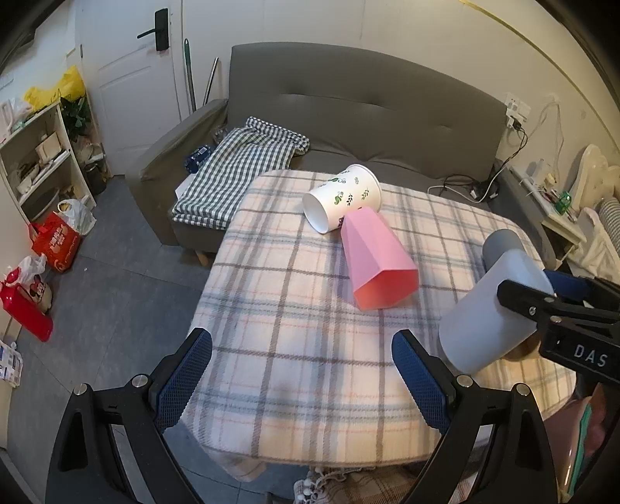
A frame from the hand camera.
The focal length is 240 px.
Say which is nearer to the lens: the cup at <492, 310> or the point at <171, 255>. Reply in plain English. The nearer one is the cup at <492, 310>.
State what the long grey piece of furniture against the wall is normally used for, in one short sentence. It is normally used for sitting or lounging on.
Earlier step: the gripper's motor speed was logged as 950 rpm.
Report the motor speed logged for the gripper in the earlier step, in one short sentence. The logged motor speed was 950 rpm.
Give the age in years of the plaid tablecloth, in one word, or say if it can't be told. Unknown
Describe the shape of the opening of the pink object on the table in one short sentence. Its opening is angular, like a polygon with several straight sides.
